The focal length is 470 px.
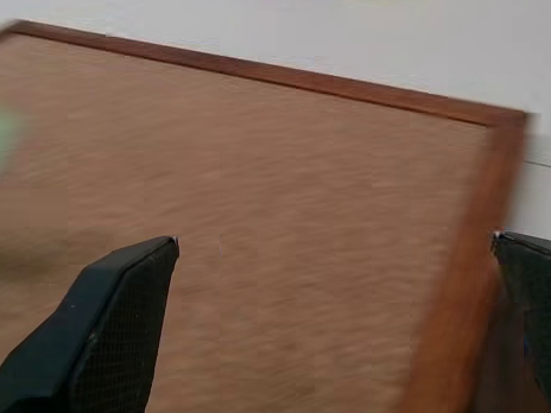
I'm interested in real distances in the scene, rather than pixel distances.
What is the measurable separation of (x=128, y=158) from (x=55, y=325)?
17.7 cm

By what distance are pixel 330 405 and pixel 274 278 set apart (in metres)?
0.051

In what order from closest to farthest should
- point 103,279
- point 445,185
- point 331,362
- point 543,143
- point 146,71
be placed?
1. point 103,279
2. point 331,362
3. point 445,185
4. point 543,143
5. point 146,71

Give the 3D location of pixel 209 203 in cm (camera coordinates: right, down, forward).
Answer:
(-2.9, -0.1, 20.5)

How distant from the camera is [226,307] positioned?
0.164 meters

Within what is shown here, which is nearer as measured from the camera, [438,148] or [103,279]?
[103,279]

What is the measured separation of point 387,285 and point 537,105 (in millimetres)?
161

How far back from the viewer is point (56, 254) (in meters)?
0.189

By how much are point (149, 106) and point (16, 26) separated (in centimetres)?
18.3

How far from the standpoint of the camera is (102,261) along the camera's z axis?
8.2 centimetres

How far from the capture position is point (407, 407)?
133 millimetres

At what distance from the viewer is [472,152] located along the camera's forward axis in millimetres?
216

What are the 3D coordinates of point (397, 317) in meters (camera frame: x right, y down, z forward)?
(0.041, 0.038, 0.156)

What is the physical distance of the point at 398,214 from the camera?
19.1cm

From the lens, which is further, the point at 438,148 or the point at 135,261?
the point at 438,148

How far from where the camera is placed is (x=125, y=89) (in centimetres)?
28.3

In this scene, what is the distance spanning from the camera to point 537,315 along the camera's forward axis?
3.36 inches

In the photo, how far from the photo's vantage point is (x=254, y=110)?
25.6 cm

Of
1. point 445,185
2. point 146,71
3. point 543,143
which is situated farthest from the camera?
point 146,71

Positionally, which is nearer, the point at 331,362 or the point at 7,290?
the point at 331,362

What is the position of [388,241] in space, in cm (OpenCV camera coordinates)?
(4.4, 1.4, 18.1)

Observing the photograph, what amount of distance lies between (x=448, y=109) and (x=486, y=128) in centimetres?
2.3
